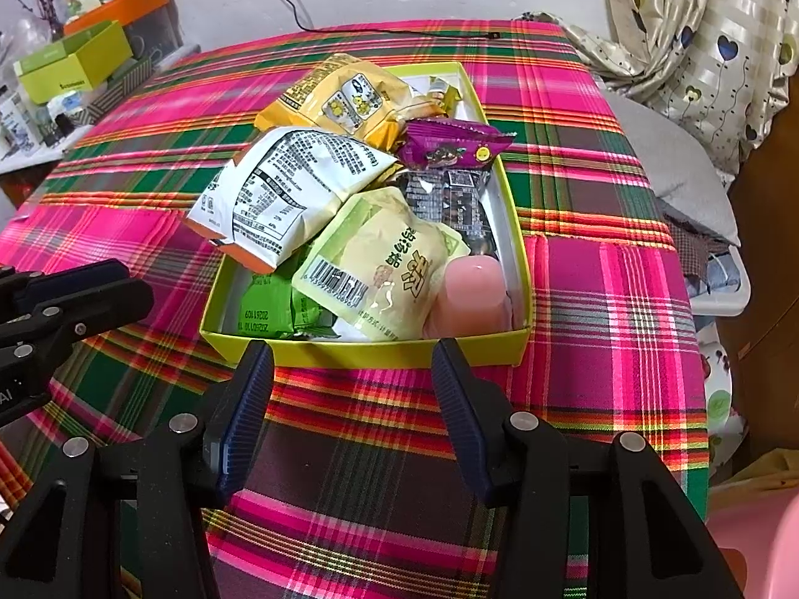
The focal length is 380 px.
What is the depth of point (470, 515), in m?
0.122
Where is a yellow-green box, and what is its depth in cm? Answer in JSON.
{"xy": [389, 356], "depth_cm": 16.0}
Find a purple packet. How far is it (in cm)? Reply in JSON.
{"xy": [451, 147], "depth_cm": 20.7}
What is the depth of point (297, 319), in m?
0.170
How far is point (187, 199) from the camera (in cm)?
30.9
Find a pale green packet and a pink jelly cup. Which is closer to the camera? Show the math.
Pale green packet: pixel (383, 268), depth ≈ 17.0 cm
Pink jelly cup: pixel (476, 292), depth ≈ 14.3 cm
Compare the depths: 14.3 < 17.0
Answer: pink jelly cup
